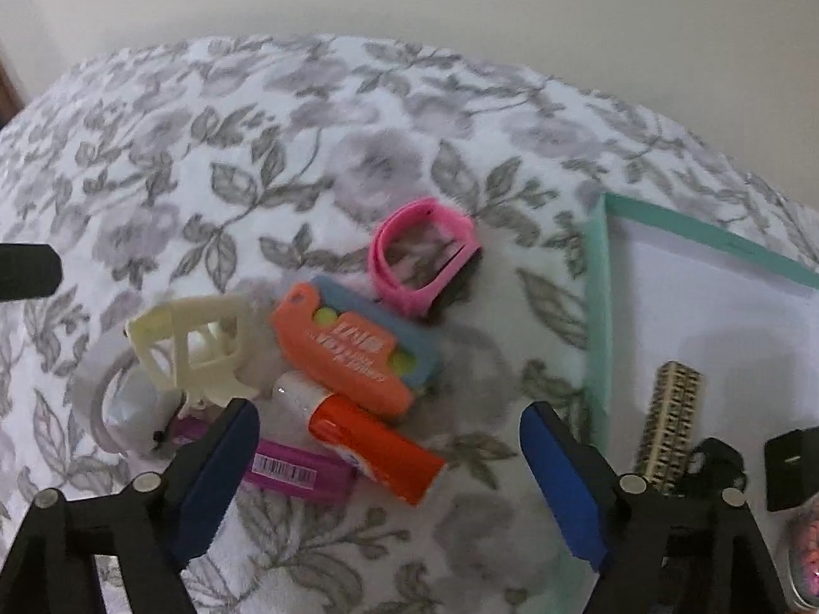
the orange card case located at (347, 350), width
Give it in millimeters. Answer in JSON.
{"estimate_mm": 42}
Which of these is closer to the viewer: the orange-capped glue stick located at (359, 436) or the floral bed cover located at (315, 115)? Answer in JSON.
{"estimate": "orange-capped glue stick"}
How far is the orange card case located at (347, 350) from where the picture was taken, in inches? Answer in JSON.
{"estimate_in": 6.1}
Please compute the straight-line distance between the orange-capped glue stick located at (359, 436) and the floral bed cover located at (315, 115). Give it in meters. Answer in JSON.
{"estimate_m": 0.234}
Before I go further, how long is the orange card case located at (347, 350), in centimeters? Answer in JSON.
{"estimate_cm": 7.1}
